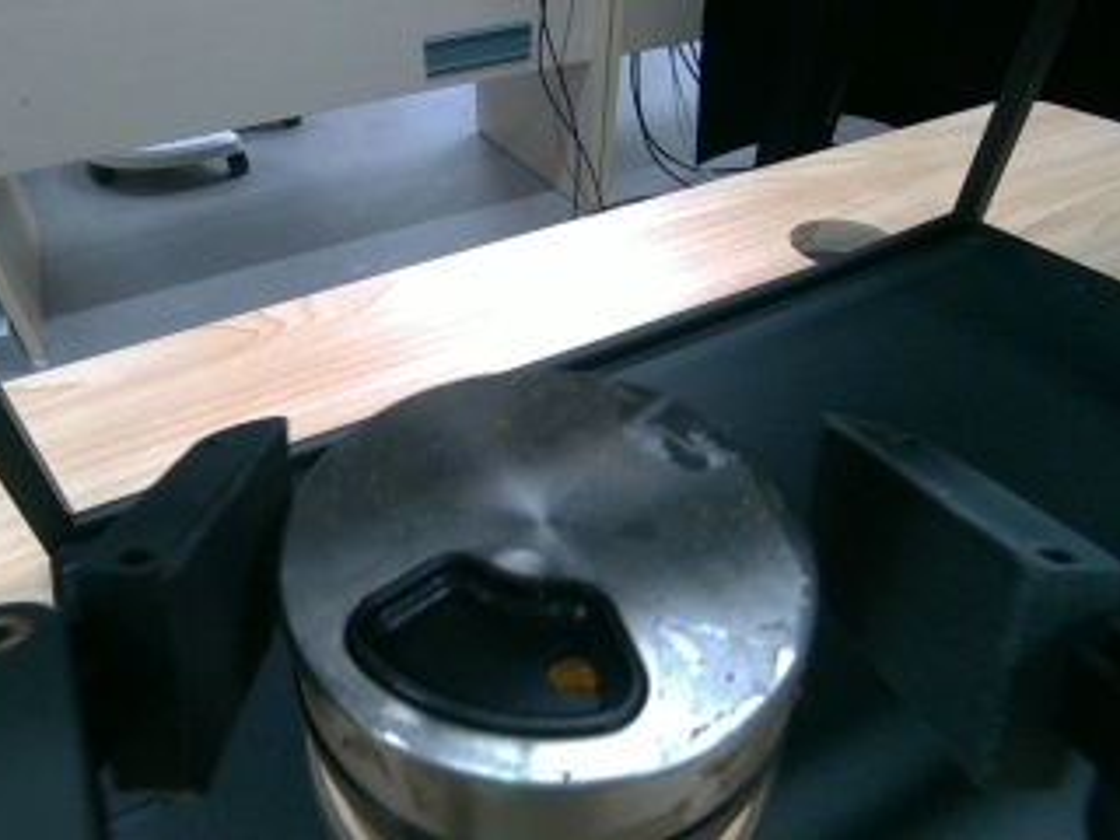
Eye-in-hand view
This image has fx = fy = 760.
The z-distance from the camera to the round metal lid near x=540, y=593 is 7.3 centimeters.
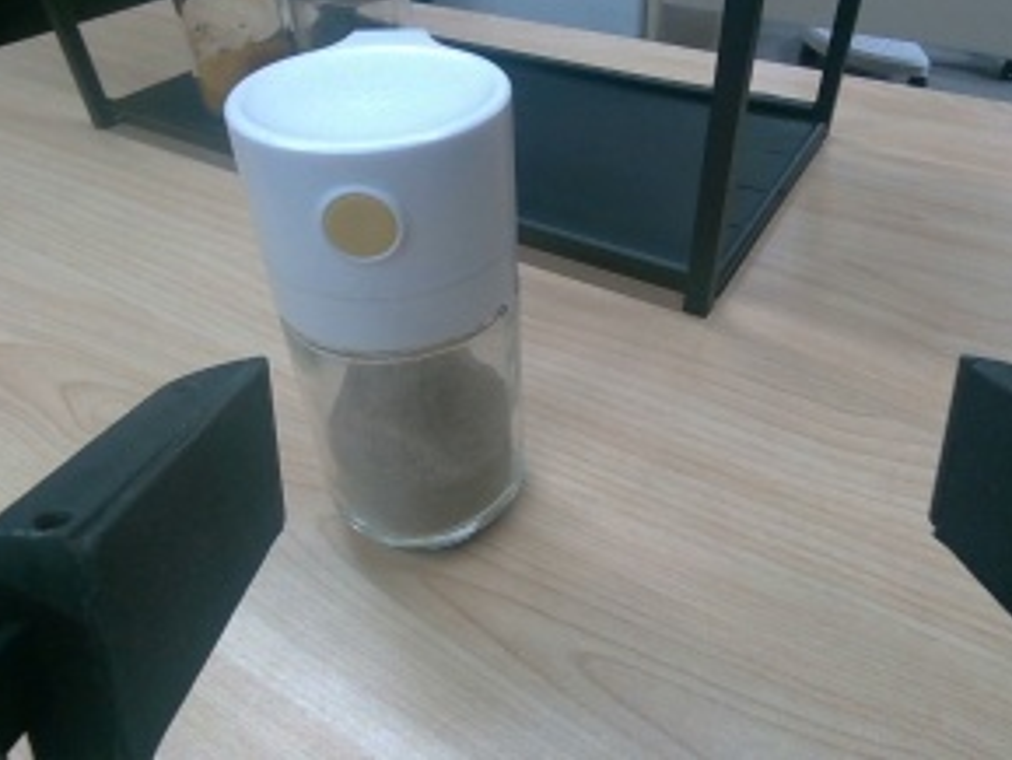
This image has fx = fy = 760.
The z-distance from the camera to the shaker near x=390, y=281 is 16.5 centimeters.
